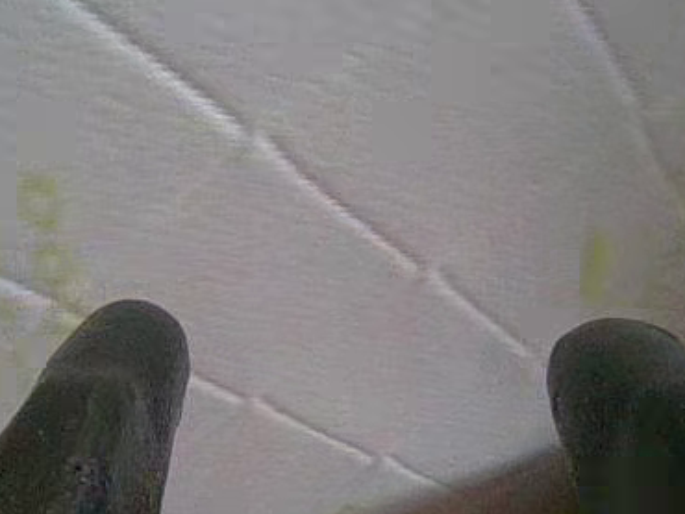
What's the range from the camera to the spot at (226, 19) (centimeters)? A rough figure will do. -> 23 centimeters.
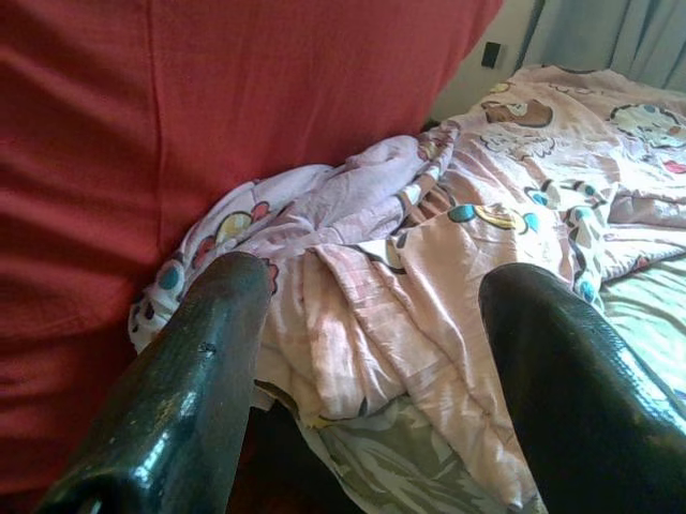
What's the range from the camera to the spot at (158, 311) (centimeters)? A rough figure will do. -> 48 centimeters.
